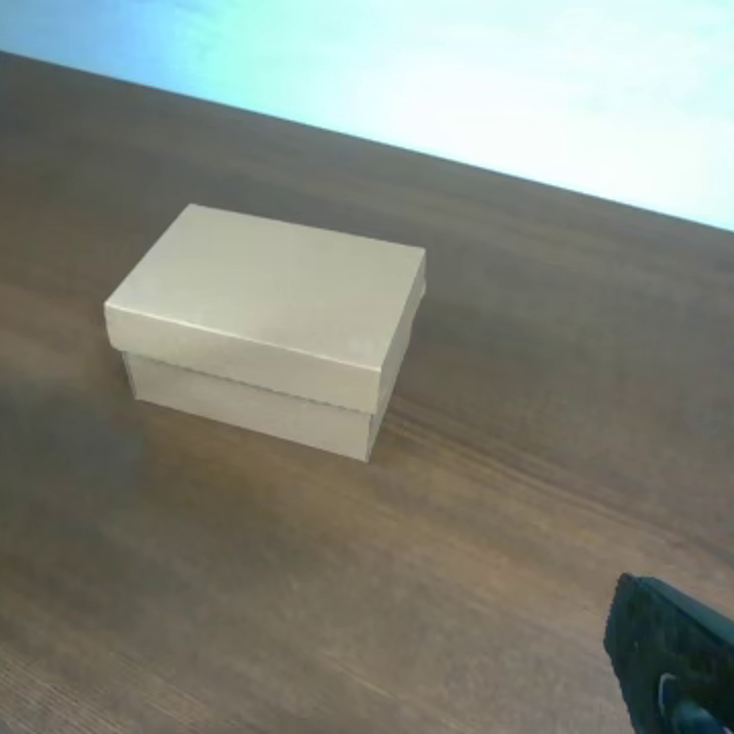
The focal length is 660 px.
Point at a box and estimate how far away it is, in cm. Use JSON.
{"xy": [261, 306], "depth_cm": 45.3}
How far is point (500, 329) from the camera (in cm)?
58.7
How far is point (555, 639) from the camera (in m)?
0.396
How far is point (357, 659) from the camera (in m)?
0.388
